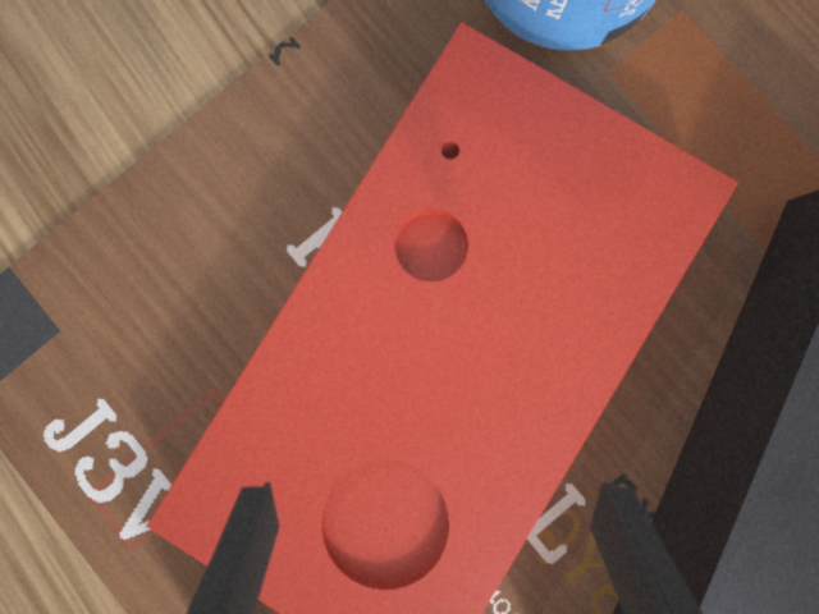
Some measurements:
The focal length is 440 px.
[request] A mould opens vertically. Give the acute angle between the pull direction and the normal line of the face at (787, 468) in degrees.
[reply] 0°
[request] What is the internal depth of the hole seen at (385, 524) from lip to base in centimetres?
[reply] 0.4 centimetres
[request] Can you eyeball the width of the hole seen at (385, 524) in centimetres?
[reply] 4.2 centimetres
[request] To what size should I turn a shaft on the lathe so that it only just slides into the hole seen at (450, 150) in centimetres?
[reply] 0.6 centimetres
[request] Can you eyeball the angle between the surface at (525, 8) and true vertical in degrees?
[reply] 0°
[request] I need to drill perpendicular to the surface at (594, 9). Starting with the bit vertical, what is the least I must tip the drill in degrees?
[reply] 90°
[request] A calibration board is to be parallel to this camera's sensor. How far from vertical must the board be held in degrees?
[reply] 87°
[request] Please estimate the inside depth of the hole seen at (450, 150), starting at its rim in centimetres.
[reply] 0.9 centimetres
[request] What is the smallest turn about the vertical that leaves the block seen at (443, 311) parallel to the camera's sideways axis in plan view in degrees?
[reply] 58°
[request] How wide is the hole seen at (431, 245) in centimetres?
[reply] 2.5 centimetres
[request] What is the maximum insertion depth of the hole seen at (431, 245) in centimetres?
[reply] 0.7 centimetres
